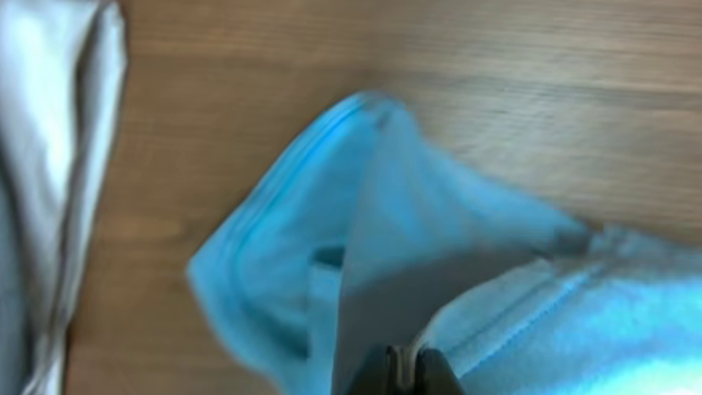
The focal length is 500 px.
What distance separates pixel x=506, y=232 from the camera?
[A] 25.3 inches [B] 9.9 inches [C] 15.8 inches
B
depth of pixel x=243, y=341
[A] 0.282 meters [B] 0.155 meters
A
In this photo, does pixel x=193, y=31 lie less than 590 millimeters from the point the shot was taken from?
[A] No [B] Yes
B
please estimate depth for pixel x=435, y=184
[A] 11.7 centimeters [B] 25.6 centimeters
B
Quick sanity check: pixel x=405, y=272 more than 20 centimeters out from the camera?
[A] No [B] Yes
B
